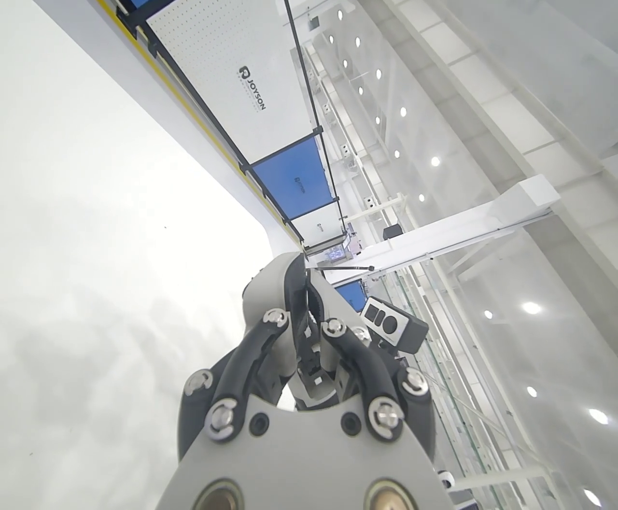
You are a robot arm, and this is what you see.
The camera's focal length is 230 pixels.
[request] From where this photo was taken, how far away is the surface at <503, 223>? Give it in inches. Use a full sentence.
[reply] Along the camera's viewing axis, the surface at <503, 223> is 124.1 in out.
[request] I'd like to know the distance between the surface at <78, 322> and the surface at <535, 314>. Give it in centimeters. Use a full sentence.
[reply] The distance separating the surface at <78, 322> and the surface at <535, 314> is roughly 496.7 cm.
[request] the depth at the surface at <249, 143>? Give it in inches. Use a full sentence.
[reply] The distance between the lens and the surface at <249, 143> is 88.5 in.
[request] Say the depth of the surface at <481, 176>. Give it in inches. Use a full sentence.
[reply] Looking through the camera, the surface at <481, 176> is about 142.0 in away.
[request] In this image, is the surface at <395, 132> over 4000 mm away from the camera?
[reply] Yep
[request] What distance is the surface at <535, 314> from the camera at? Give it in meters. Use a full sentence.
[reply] Looking through the camera, the surface at <535, 314> is about 3.309 m away.
